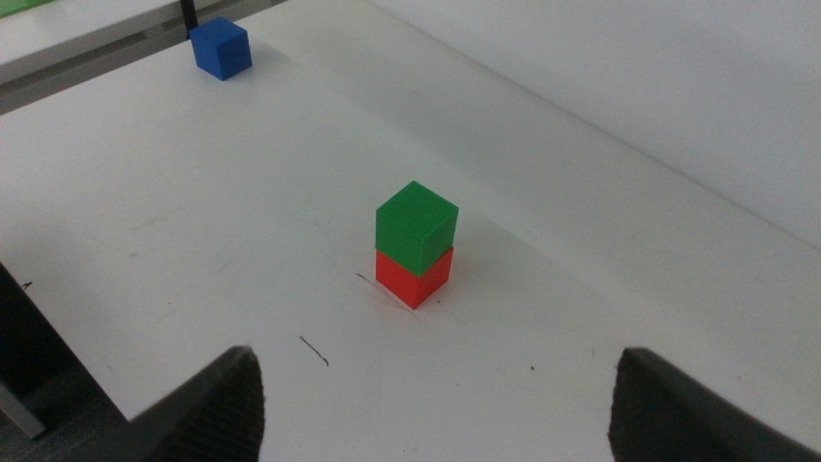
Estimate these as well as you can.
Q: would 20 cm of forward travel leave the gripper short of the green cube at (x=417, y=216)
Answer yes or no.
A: yes
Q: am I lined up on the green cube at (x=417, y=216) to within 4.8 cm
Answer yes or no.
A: no
